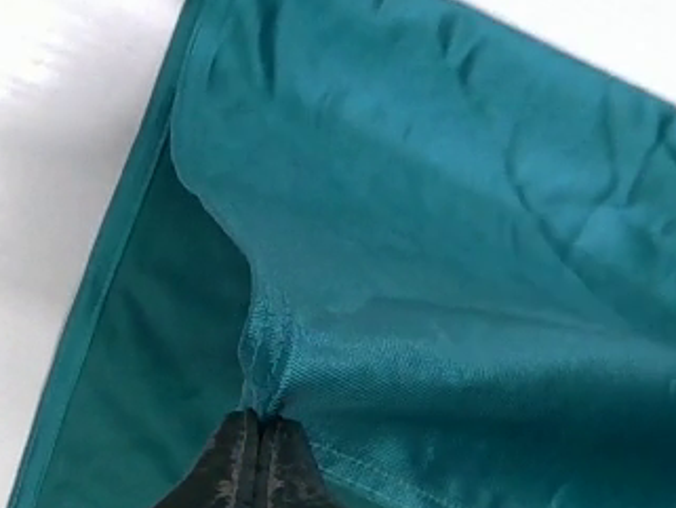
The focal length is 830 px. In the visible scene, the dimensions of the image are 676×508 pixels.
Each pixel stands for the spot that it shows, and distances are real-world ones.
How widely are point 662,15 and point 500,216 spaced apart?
0.09 m

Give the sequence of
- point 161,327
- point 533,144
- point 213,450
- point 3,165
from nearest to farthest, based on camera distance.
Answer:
point 213,450 < point 3,165 < point 161,327 < point 533,144

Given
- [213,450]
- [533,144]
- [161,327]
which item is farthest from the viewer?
[533,144]

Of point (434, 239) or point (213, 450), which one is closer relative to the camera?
point (213, 450)

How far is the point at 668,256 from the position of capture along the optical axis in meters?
0.33

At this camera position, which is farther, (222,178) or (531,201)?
(531,201)

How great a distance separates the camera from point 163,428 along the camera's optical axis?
273mm

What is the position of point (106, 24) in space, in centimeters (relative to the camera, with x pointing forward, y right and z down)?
(24.9, -6.9, -6.8)

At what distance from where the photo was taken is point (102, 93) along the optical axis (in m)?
0.25

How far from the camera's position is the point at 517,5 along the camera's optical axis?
28.8 centimetres

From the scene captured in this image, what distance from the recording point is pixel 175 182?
26.1 cm

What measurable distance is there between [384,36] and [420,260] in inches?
2.89

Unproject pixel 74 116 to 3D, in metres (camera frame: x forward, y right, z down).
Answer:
(0.250, -0.080, -0.041)

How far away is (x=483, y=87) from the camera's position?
28.9cm

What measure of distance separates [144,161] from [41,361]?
72 millimetres

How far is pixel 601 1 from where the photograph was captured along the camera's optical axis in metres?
0.30

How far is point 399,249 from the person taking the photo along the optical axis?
28.1 cm

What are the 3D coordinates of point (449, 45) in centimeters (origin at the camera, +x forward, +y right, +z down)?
(28.2, 3.6, -6.8)

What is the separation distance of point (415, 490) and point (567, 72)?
153 millimetres

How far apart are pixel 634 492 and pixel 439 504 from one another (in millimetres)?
92

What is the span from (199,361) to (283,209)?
58 millimetres

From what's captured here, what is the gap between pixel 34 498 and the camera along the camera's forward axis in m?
0.26
